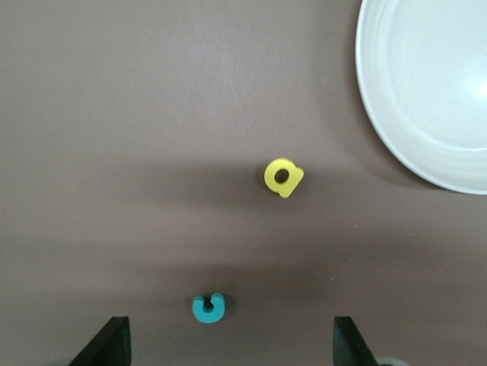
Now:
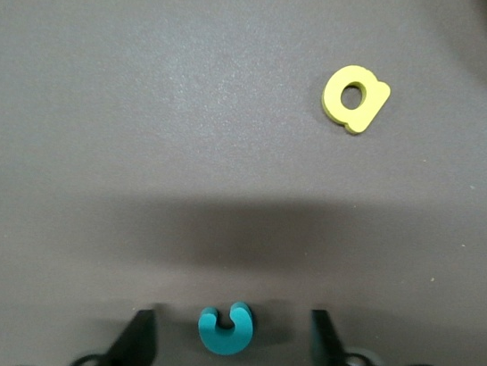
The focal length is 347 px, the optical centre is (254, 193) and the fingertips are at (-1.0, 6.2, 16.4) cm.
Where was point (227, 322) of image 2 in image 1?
[209, 304]
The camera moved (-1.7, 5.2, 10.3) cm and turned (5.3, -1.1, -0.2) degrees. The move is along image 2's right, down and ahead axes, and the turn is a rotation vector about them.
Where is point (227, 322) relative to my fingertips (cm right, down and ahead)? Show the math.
Same point in image 1: (209, 304)
Lens distortion: small
Without the rotation = (209, 304) rotated by (-5.3, 1.1, 0.2) degrees = (214, 340)
Parallax in y = 340 - 322 = 18 px
Pixels from centre = 340 - 193 = 147 px
Depth = (focal length × move down - pixels from centre × move ahead) / parallax = (347 × 5.2 - 147 × 10.3) / 18 = (1804.4 - 1514.1) / 18 = 290.3 / 18 = 16.1 cm
Right of the camera = (x - centre x) × depth / focal length = (227 - 254) × 16.1 / 347 = -1.3 cm
Down from the camera = (y - centre y) × depth / focal length = (322 - 193) × 16.1 / 347 = 6.0 cm
From the fingertips = (right, down, depth) - fingertips = (-1.3, 6.0, 16.1) - (-1.0, 6.2, 16.4) = (-0.3, -0.2, -0.3) cm
Between the fingers? yes
